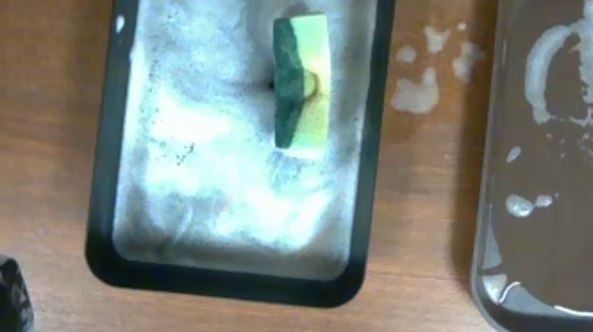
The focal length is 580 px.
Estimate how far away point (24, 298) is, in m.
0.095
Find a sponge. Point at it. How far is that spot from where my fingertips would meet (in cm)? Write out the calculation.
Where the fingertips would meet: at (311, 288), depth ≈ 9.5 cm
Sponge: at (302, 54), depth ≈ 38.1 cm
Forward = object depth - fingertip depth = 38.1 - 9.5 = 28.6 cm
Right of the fingertips ≈ -0.8 cm
Down from the fingertips ≈ -5.3 cm
Straight-line distance = √(forward² + right² + down²) = √(28.6² + (-0.8)² + (-5.3)²) = 29.1 cm
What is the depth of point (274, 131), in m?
0.422
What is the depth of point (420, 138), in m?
0.433
